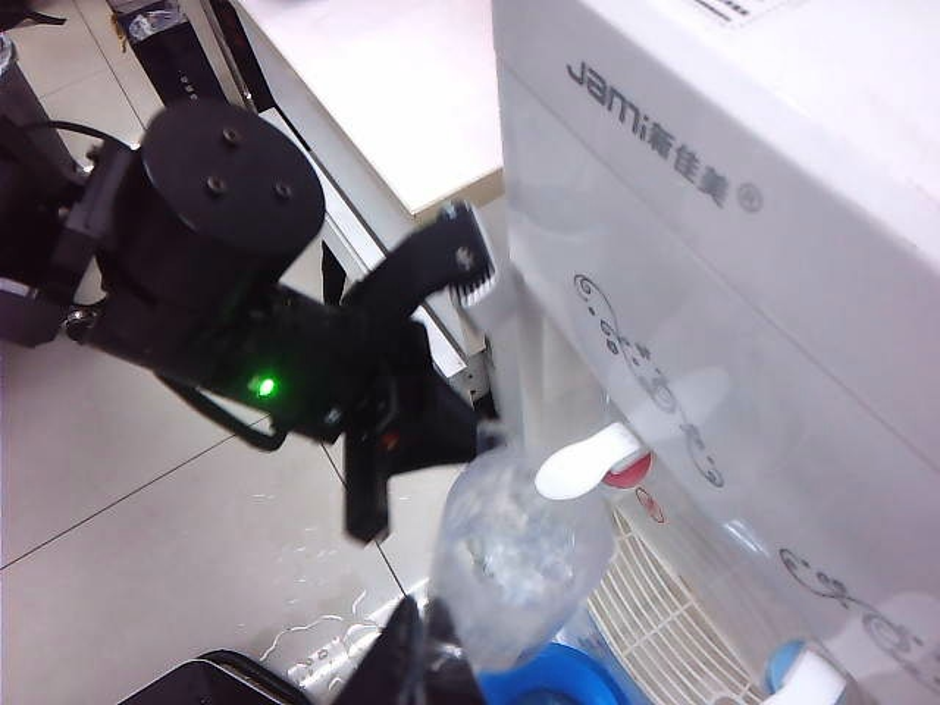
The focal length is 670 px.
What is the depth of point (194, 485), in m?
1.151
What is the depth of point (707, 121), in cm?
14.3
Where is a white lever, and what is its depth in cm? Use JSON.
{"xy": [579, 466], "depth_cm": 26.6}
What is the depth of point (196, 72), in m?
1.385
